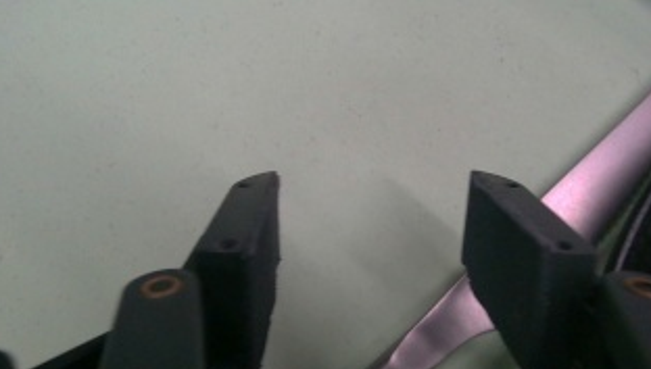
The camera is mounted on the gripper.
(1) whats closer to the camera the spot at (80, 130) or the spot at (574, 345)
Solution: the spot at (574, 345)
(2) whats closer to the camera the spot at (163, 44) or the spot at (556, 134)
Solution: the spot at (556, 134)
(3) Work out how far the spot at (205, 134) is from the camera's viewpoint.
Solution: 14.3 centimetres
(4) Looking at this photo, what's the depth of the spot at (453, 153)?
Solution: 13.3 centimetres
